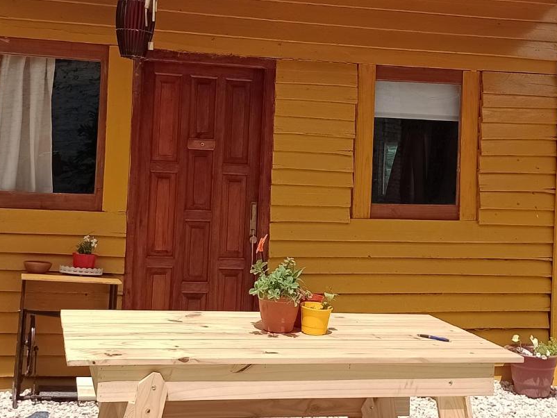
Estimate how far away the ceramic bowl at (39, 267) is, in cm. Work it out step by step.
Opposite edges: (23, 266), (51, 266)
Physical size ~ 17.7 cm
Apparent size = 51 - 23 = 28 px
Focal length ~ 800 px
Depth = focal length * physical size / apparent size = 800 * 17.7 / 28 = 505.7 cm
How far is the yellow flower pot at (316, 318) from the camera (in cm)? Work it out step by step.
Opposite edges: (316, 301), (316, 336)
Physical size ~ 14.7 cm
Apparent size = 336 - 301 = 35 px
Depth = focal length * physical size / apparent size = 800 * 14.7 / 35 = 336.0 cm
